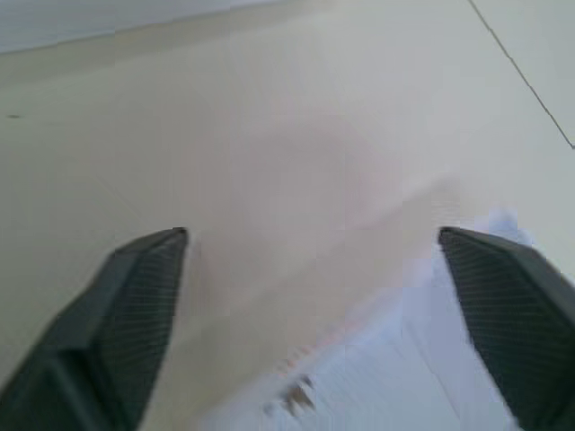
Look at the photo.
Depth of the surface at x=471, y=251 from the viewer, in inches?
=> Roughly 3in.
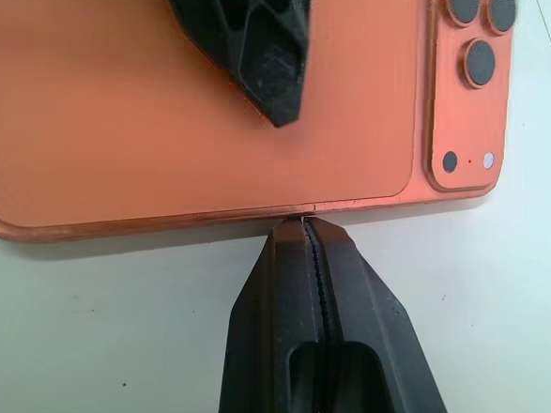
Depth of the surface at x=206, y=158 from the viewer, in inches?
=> Roughly 3in.
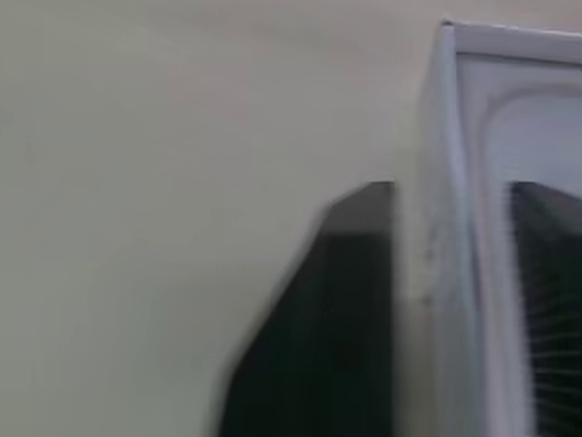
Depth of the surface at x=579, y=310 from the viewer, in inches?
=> Roughly 3in.
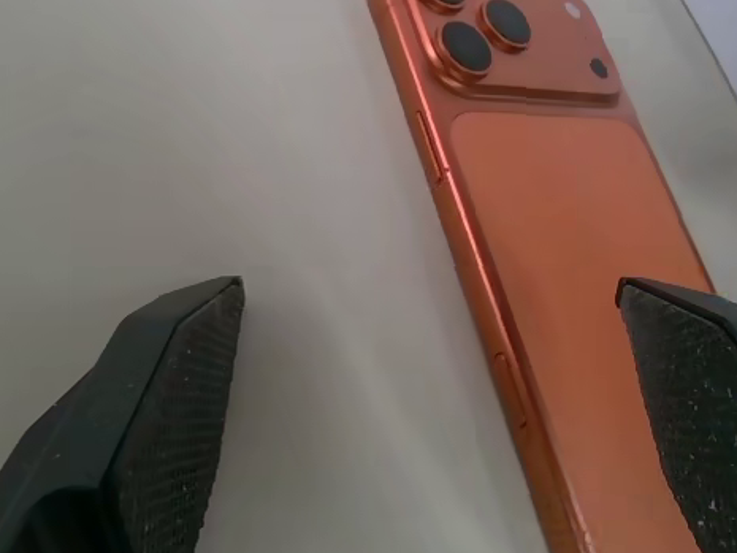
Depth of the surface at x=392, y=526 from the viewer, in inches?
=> Roughly 4in.
